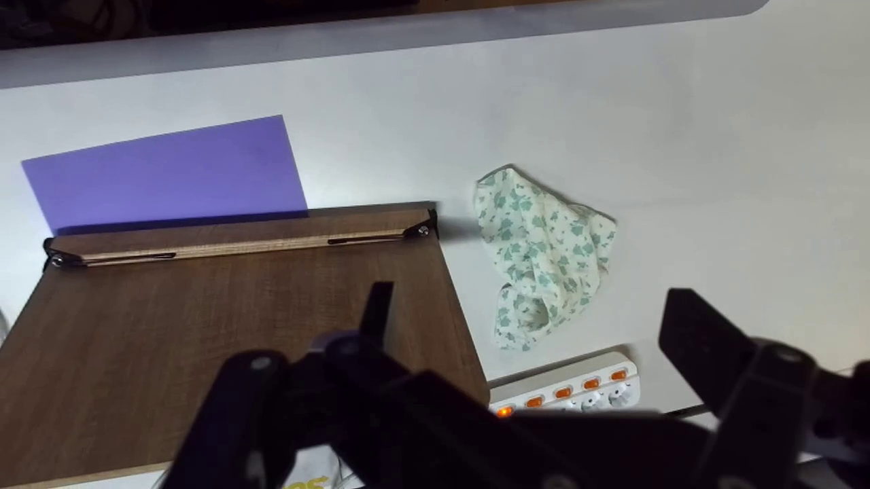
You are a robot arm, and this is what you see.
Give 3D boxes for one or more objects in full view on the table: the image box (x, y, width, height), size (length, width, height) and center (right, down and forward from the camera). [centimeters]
floral cloth: [474, 168, 142, 183], [23.2, 17.3, 6.7], [15.1, 1.6, 62.1] cm

